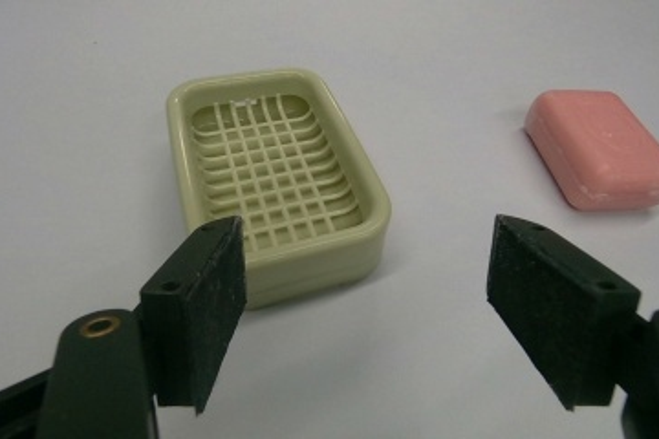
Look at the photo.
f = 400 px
Set the gripper width for the soap bar: how wide is it? Give it in cm. Format: JSON

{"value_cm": 8.3}

From this photo, how wide is the soap dish? Give it in cm. Format: JSON

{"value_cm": 8.2}

Let me know the depth of the soap dish. Give it in cm. Format: JSON

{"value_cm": 19.3}

The soap bar is how far from the camera? Give it in cm. Format: JSON

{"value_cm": 20.7}

